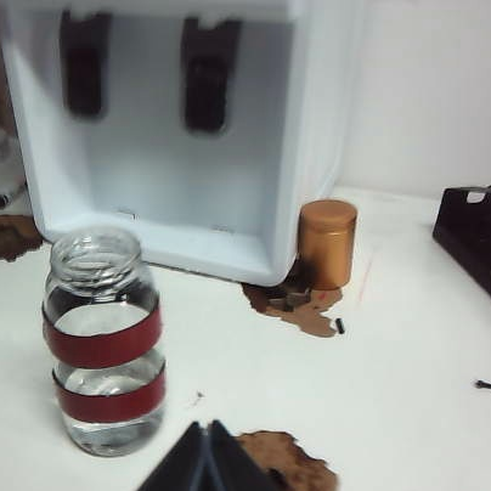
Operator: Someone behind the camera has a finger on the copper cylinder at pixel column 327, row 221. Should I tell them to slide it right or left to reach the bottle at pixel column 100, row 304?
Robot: left
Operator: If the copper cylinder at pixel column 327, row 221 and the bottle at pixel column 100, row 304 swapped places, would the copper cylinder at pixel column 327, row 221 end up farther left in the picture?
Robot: yes
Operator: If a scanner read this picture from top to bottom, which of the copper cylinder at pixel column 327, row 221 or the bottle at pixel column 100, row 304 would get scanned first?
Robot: the copper cylinder
